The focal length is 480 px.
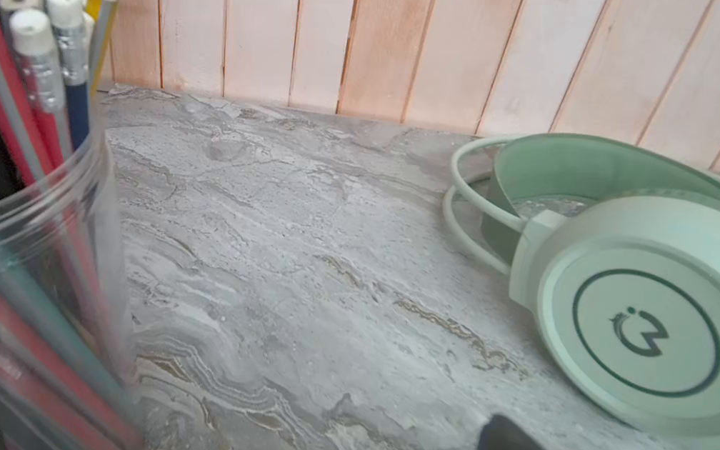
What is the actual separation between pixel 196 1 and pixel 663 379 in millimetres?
418

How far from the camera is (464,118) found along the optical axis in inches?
19.80

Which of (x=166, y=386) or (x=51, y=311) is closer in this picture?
(x=51, y=311)

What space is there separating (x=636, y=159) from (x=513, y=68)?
0.134 metres

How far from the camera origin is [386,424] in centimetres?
24.2

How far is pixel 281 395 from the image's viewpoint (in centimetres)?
23.8

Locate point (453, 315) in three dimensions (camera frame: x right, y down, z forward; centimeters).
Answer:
(4.8, 4.7, 30.1)

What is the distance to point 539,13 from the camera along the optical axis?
0.451 metres

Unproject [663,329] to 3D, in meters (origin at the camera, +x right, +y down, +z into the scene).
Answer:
(0.121, 0.039, 0.244)

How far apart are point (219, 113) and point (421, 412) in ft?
0.931

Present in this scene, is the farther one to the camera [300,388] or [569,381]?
[569,381]

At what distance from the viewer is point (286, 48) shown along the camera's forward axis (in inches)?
17.86

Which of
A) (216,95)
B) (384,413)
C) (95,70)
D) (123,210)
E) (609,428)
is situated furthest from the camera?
(216,95)

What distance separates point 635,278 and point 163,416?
21.5 centimetres

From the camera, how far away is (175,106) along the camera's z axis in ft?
1.350

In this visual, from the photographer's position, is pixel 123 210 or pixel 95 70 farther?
pixel 123 210

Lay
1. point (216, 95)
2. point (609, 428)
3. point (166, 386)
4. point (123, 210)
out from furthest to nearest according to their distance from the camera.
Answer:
point (216, 95)
point (123, 210)
point (609, 428)
point (166, 386)

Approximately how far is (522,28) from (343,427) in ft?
1.200

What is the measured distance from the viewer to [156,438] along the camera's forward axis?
207mm

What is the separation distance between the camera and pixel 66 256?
11.5 centimetres

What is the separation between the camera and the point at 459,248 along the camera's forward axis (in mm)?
346

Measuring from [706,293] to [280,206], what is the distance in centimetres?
22.0

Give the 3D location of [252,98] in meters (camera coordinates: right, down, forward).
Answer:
(-0.112, -0.121, 0.474)
